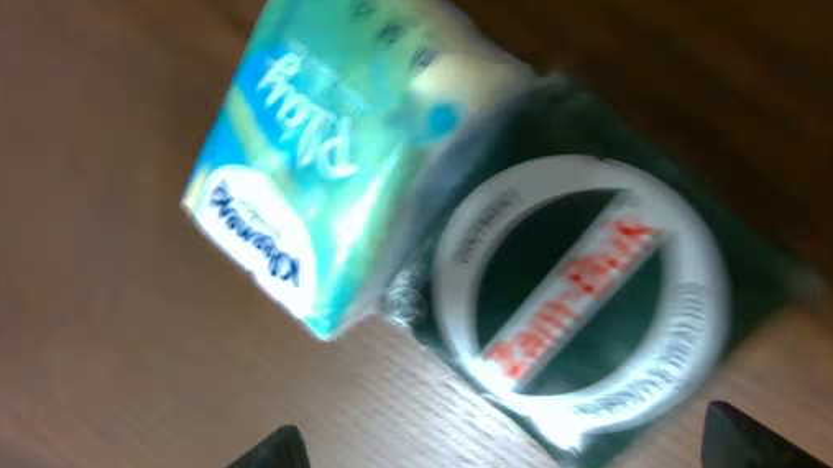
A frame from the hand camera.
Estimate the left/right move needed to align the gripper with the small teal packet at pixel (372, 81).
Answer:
0.8 inches left
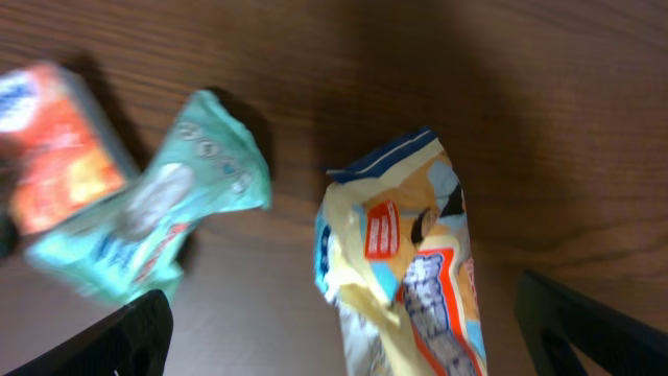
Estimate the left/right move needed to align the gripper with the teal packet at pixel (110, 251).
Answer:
4.4 inches left
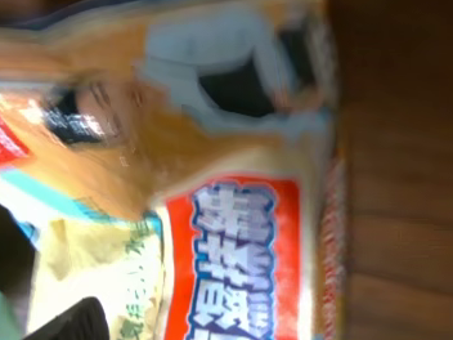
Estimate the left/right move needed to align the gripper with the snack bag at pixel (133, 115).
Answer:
1.4 inches left
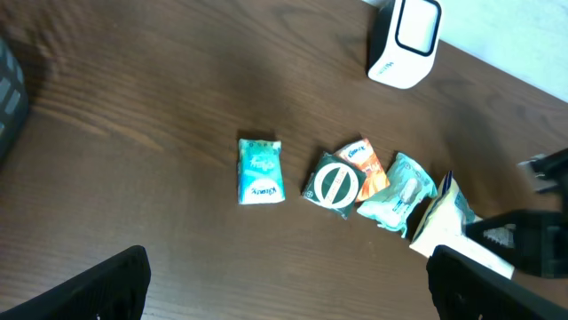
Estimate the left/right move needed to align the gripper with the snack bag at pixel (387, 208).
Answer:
5.2 inches right
